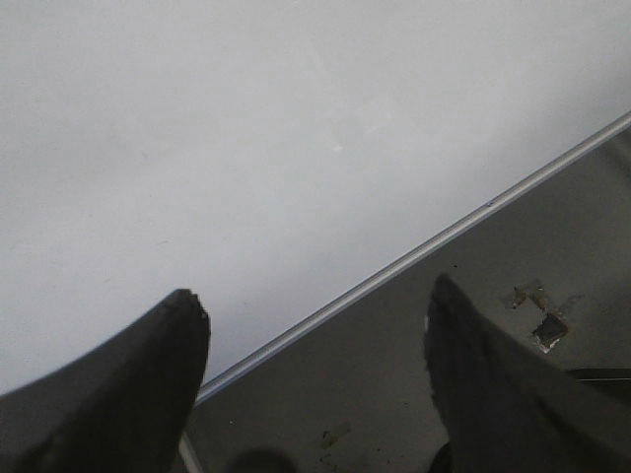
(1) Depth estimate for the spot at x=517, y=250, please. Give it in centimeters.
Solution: 107.1 cm
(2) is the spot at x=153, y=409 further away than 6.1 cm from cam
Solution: Yep
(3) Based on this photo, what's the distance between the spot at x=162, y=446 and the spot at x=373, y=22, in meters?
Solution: 0.308 m
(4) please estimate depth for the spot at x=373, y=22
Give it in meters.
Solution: 0.335 m
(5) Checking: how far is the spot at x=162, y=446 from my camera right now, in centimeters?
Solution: 9.1 cm
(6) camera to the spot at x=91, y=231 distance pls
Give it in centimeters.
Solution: 33.0 cm
